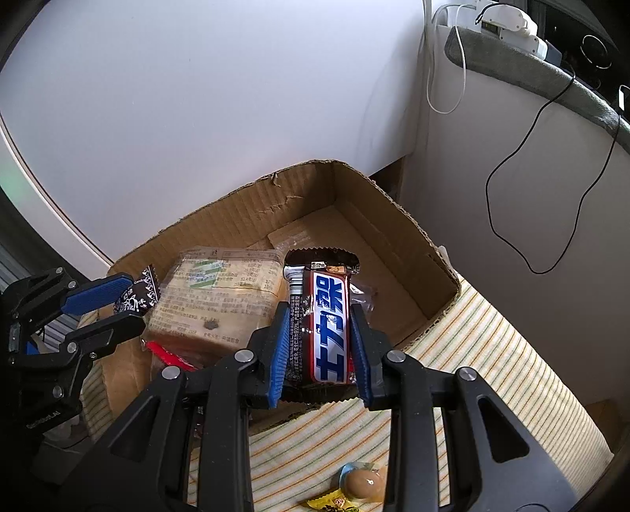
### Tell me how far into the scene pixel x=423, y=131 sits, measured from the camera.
approx. 43.8cm

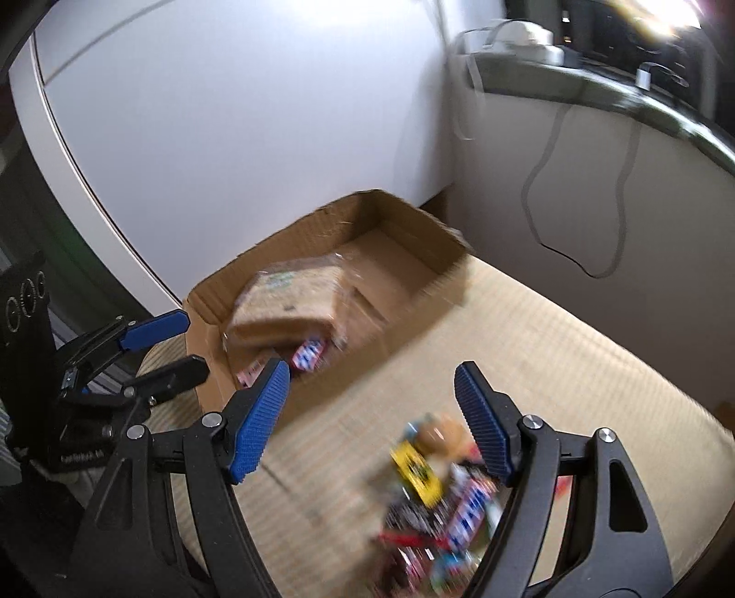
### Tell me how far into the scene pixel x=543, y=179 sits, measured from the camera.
approx. 41.2cm

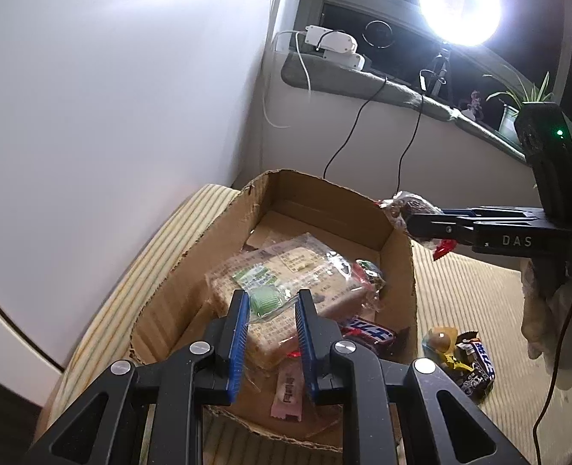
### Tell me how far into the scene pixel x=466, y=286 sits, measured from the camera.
approx. 30.7cm

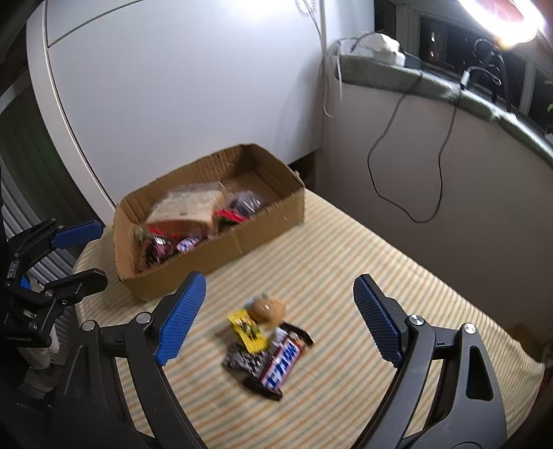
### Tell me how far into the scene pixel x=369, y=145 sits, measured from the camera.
approx. 49.6cm

